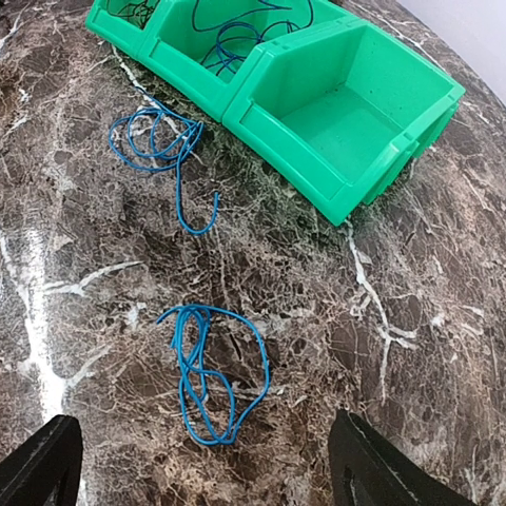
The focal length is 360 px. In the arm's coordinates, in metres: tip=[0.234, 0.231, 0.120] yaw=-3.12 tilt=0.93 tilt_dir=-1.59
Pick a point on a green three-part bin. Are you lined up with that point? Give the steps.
Green three-part bin: pixel (330, 99)
Where the gripper would land if it went straight down: (197, 433)
Error right in the picture ~ 0.129 m
Error up in the picture ~ 0.285 m
Picture right, in the arm's axes = (cos(yaw), sin(yaw)) = (cos(-3.12), sin(-3.12)) = (-1.000, -0.022)
Picture up, in the arm's axes = (-sin(yaw), cos(yaw)) = (0.022, -1.000)
Move = error right * picture right + error up * picture up = 0.129 * (-1.000, -0.022) + 0.285 * (0.022, -1.000) = (-0.123, -0.288) m
New position = tip + move = (0.234, 0.231) + (-0.123, -0.288) = (0.111, -0.057) m
Distance to move = sqrt((-0.123)**2 + (-0.288)**2) = 0.313 m
Lined up (within 0.02 m)? 0.313 >= 0.02, so no
